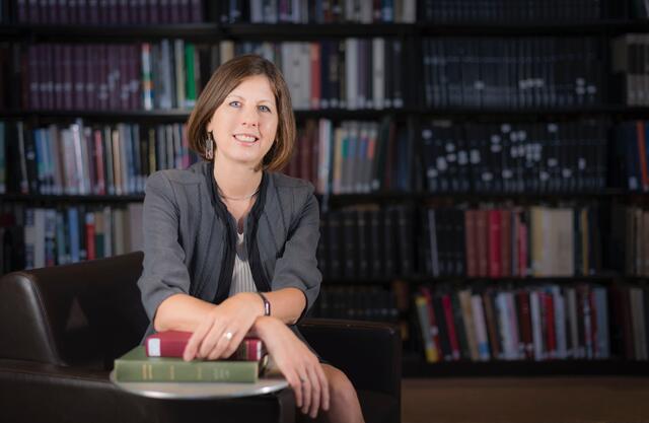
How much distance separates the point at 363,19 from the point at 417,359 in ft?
5.27

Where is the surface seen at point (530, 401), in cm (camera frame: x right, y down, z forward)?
(87, 80, 289)

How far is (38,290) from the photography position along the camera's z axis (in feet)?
4.60

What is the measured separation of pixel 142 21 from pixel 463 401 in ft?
7.24

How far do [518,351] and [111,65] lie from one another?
2.30 meters

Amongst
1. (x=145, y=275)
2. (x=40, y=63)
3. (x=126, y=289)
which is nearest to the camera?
(x=145, y=275)

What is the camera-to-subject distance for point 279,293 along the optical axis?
1.42 metres

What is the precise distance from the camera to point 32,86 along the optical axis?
312 cm

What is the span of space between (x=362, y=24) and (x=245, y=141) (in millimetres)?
1778

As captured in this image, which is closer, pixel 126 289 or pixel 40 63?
pixel 126 289

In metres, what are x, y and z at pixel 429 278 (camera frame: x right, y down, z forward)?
(0.49, 0.31, 3.21)

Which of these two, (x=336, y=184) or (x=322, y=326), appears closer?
(x=322, y=326)

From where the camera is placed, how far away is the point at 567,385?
3.11 metres

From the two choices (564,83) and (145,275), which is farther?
(564,83)

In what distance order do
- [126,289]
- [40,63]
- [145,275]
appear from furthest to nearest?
[40,63], [126,289], [145,275]

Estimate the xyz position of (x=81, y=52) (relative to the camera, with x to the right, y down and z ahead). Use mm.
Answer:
(-1104, -724, 3117)

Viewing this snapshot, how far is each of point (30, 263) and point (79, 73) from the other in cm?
89

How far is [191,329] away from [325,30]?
7.39 feet

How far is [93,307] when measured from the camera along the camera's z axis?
60.6 inches

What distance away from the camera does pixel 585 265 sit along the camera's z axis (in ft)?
10.5

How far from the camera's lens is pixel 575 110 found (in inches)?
125

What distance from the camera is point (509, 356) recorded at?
3.21 metres

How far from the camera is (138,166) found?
314 centimetres
